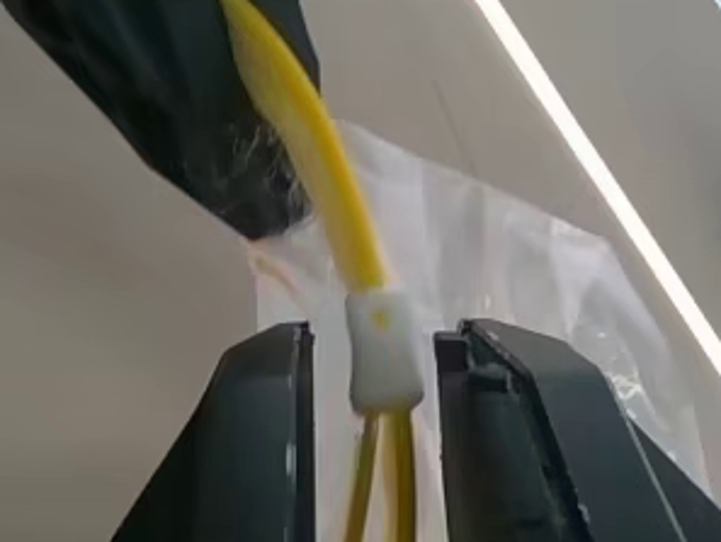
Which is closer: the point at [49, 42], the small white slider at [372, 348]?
small white slider at [372, 348]
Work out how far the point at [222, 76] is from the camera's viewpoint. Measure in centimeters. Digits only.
10.8
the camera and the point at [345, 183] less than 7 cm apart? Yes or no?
no
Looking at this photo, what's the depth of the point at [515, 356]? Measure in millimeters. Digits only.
82
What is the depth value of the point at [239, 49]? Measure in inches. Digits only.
4.2
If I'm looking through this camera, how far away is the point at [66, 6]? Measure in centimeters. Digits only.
10.6
